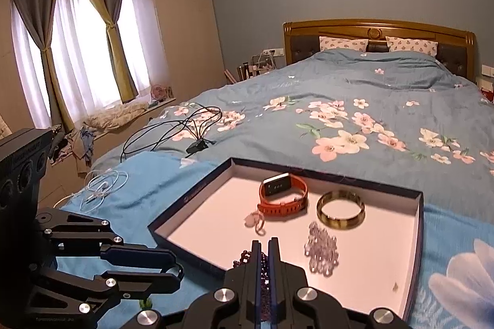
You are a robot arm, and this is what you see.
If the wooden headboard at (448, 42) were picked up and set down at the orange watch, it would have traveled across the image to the left.
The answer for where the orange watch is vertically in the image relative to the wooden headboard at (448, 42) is down.
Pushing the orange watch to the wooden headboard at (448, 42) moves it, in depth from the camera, farther
